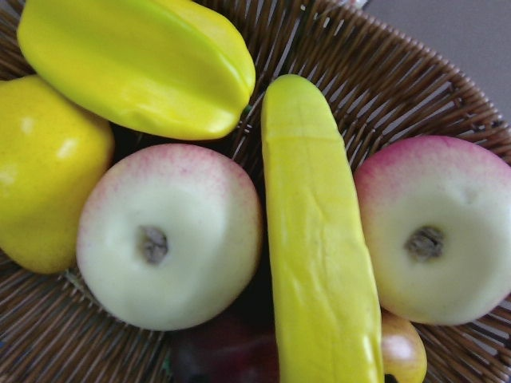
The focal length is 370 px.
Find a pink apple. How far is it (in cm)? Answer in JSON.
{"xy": [171, 231], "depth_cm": 13.4}
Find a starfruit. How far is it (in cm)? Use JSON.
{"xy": [164, 68], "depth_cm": 14.7}
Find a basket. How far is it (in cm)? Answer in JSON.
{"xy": [389, 88], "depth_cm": 18.7}
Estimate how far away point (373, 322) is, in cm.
11.8
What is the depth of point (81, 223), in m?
0.144
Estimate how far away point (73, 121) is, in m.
0.149
